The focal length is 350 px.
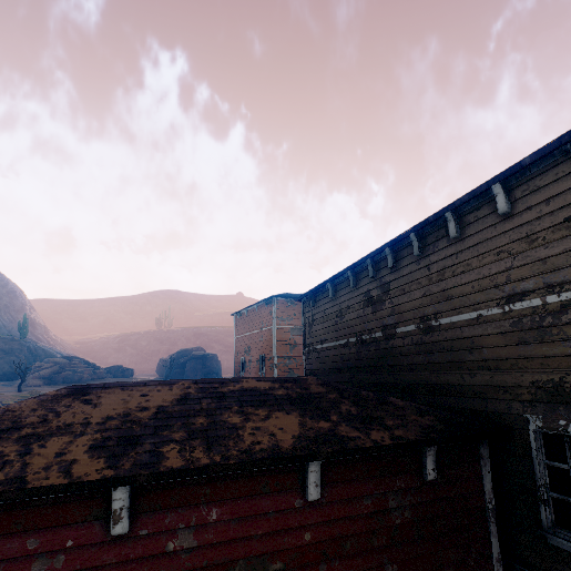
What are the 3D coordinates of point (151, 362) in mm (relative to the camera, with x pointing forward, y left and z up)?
(78946, 29217, -17140)

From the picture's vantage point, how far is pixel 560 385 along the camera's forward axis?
183 inches

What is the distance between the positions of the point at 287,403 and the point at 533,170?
17.1 ft

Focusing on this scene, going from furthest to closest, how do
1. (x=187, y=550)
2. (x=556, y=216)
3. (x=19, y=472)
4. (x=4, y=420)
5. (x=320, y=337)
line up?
1. (x=320, y=337)
2. (x=556, y=216)
3. (x=4, y=420)
4. (x=187, y=550)
5. (x=19, y=472)

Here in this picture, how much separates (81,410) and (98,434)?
0.73 meters

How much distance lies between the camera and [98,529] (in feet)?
11.7

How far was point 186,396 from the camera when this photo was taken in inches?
214

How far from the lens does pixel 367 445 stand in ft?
14.3

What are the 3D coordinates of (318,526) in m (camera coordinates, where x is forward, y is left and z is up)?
(4.18, -0.42, -2.98)

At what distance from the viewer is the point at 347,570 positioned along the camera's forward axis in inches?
163

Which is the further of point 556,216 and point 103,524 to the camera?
point 556,216

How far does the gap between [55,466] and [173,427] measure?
1259 mm

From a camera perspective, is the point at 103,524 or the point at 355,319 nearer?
the point at 103,524

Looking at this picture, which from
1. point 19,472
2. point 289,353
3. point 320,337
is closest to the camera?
point 19,472

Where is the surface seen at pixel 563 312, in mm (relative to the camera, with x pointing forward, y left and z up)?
(4723, -3901, -384)

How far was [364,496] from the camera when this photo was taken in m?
4.43

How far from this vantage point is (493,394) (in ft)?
18.6

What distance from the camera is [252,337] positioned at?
2808 cm

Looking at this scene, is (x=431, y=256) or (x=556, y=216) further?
(x=431, y=256)

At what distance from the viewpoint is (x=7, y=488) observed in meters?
3.26

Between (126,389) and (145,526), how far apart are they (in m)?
2.28

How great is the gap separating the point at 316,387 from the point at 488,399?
2.95 meters

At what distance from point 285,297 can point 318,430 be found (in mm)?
20842
